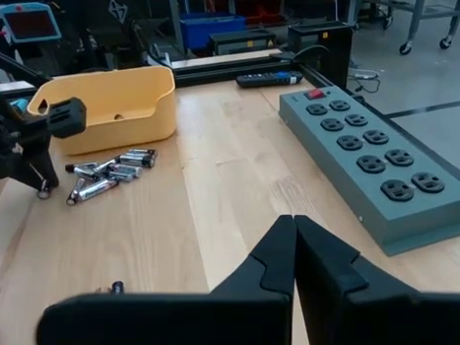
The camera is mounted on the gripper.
To make the grey power strip's bounding box enclose the black-and-copper battery near <129, 159> as well, do you extend it on the left or right side?
left
If the black-and-copper battery near <129, 159> stays put and the grey power strip is nudged so they separate, which way is the grey power strip nudged, left or right, as the camera sees it?
right
